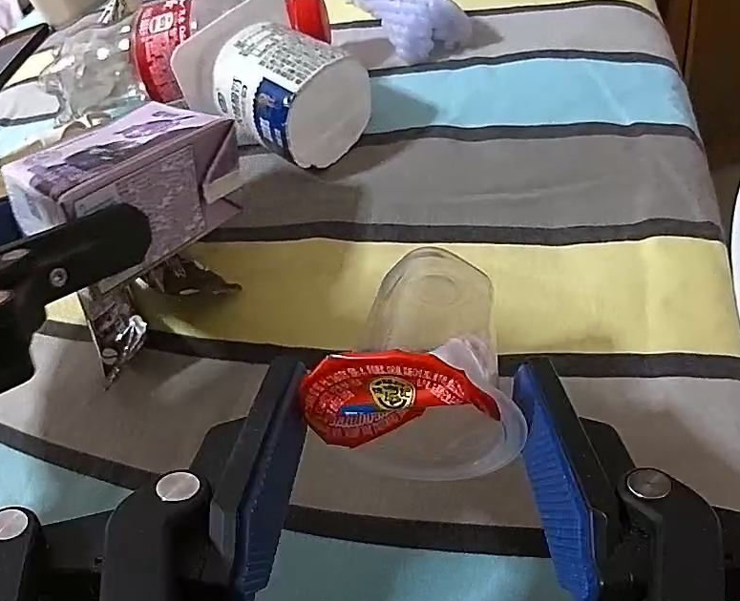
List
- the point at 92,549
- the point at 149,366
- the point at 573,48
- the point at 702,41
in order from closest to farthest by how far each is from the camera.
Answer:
the point at 92,549
the point at 149,366
the point at 573,48
the point at 702,41

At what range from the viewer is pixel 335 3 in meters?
0.328

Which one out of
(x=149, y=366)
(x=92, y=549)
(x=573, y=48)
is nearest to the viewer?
(x=92, y=549)

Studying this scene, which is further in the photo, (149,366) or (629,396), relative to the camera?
(149,366)

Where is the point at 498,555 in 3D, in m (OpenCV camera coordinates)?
(0.032, 0.066, 0.138)

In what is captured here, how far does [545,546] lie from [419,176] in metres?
0.142

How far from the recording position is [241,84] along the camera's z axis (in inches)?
8.48

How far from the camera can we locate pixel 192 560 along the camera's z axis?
7.3cm

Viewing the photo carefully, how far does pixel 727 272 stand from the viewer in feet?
0.544

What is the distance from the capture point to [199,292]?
0.212 meters

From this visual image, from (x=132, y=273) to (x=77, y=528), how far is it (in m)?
0.113

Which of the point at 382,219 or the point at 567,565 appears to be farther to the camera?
the point at 382,219

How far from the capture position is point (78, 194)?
0.498 ft

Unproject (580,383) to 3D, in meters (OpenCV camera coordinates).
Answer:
(0.059, 0.025, 0.159)

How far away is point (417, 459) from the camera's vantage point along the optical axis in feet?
0.383

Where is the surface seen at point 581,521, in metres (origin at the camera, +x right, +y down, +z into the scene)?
(0.029, 0.031, 0.074)

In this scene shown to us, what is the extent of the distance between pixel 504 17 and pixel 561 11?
0.031 meters

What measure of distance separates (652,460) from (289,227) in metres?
0.152

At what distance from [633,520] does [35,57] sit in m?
0.534

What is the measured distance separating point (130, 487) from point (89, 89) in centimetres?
25.2

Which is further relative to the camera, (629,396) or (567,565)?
(629,396)

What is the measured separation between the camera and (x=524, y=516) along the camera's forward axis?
0.142 metres

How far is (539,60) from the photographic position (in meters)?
0.243
